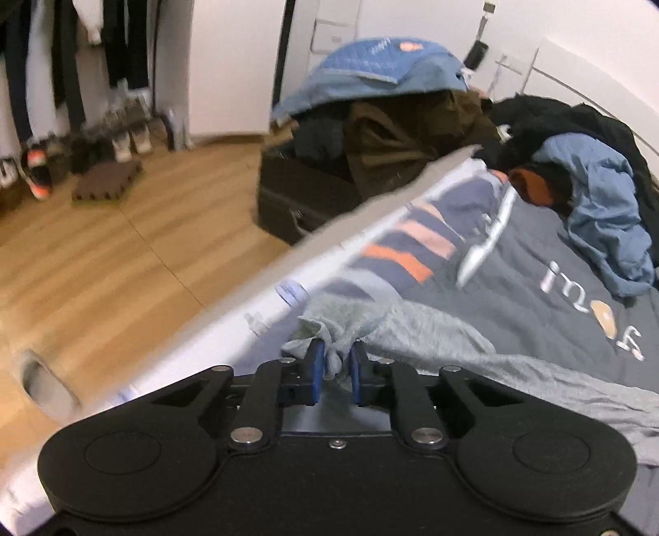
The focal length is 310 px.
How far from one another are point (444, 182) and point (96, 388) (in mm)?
787

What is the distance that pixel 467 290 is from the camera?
246 millimetres

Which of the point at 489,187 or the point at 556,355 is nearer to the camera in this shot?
the point at 556,355

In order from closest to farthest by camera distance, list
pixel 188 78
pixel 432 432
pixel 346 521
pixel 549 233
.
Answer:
pixel 346 521
pixel 432 432
pixel 549 233
pixel 188 78

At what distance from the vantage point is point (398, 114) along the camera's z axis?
59.6cm

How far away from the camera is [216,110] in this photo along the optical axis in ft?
3.757

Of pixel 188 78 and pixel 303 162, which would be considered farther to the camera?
pixel 188 78

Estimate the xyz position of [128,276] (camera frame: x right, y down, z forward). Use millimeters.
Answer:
(-571, 13, 707)

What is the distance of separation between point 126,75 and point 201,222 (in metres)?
0.774

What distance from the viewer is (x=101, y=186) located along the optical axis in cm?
86.2

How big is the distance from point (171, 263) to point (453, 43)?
1.705 m

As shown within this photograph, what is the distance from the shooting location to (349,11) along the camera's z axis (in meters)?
1.354

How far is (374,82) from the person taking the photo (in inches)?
22.25

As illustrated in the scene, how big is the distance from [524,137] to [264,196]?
0.678 m

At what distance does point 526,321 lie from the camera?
230mm

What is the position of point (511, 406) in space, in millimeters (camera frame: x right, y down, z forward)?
(46, 36, 66)

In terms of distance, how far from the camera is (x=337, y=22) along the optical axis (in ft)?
4.483

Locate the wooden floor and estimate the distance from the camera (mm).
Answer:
[103,255], 730 mm
